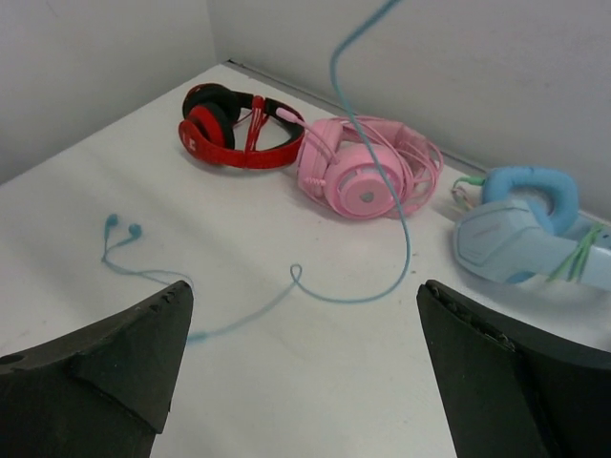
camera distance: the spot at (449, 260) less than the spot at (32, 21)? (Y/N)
Y

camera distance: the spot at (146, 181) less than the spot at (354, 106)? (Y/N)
Y

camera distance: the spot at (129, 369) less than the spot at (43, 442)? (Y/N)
N

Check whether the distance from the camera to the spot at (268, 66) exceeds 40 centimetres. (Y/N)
Y

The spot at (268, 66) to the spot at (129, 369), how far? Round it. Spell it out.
Eighty-one centimetres

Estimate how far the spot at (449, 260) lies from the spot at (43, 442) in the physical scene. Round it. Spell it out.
Forty-seven centimetres

